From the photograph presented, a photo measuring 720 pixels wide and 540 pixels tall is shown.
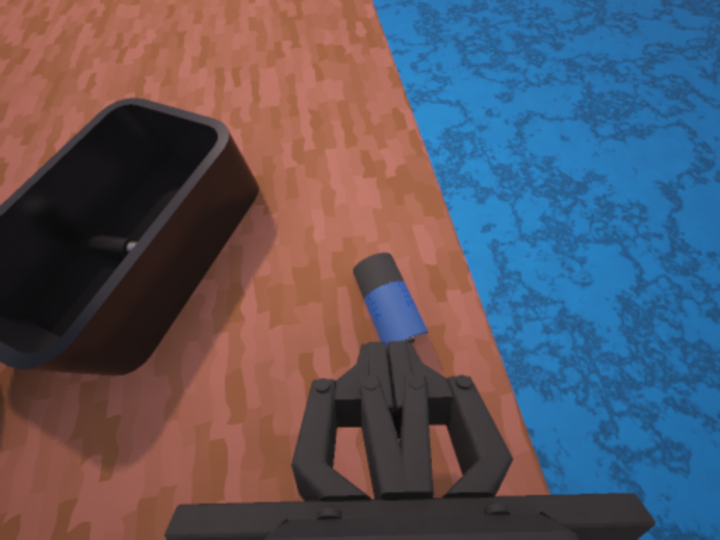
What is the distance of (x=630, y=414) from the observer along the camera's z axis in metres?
0.68

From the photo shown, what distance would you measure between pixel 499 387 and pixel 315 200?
0.551 feet

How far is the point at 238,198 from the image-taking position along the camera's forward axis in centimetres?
19.6

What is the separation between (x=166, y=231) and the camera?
0.499 ft

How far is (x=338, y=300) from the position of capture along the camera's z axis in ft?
0.59

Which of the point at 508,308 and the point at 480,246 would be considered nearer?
the point at 508,308

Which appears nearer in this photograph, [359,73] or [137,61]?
[359,73]

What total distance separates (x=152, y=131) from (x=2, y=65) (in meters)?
0.27

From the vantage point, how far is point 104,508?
0.466 ft

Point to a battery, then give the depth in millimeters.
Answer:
(388, 300), 151 millimeters

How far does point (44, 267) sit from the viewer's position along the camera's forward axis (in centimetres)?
18.3

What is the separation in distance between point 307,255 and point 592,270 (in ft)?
3.10

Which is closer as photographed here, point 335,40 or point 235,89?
point 235,89

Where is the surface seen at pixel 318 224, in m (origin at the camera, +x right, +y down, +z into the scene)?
(-0.029, -0.032, 0.202)

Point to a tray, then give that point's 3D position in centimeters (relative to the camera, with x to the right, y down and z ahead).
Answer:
[121,201], at (-17.8, -5.1, 21.3)

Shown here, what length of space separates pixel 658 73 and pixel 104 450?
73.33 inches

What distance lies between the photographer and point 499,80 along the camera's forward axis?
3.810 ft

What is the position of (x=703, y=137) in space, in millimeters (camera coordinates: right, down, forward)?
(1197, -463, 994)

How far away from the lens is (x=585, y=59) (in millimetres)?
1187
